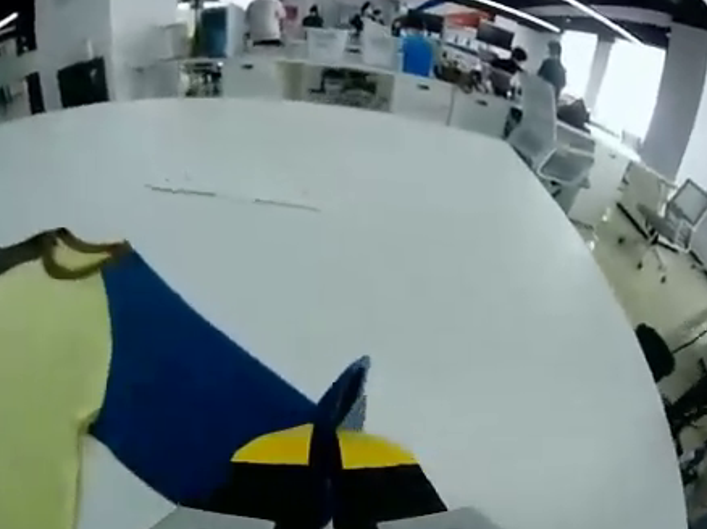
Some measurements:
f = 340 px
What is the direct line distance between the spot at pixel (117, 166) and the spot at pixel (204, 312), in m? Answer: 0.43
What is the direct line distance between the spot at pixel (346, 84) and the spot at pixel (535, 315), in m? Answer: 4.93
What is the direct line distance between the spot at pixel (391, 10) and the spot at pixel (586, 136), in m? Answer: 4.69
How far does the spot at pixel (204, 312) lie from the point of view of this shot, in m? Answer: 0.29
